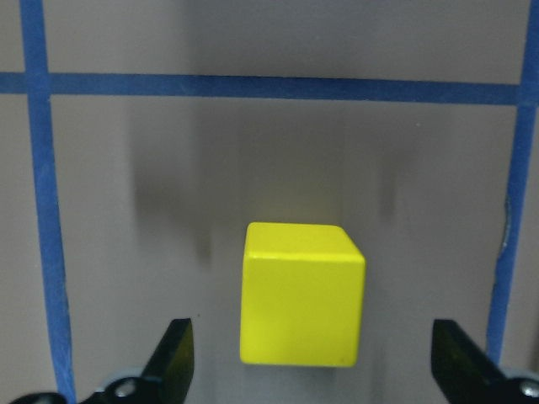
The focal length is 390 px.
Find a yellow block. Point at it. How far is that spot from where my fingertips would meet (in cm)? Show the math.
Where the fingertips would meet: at (304, 296), depth ≈ 15.9 cm
Yellow block: at (304, 269), depth ≈ 16.0 cm
Forward = object depth - fingertip depth = 16.0 - 15.9 = 0.1 cm
Right of the fingertips ≈ 0.0 cm
Down from the fingertips ≈ -1.1 cm
Distance = sqrt(forward^2 + right^2 + down^2) = sqrt(0.1^2 + 0.0^2 + (-1.1)^2) = 1.1 cm
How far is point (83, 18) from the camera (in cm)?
18.2
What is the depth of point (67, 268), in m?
0.207
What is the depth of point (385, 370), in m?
0.228
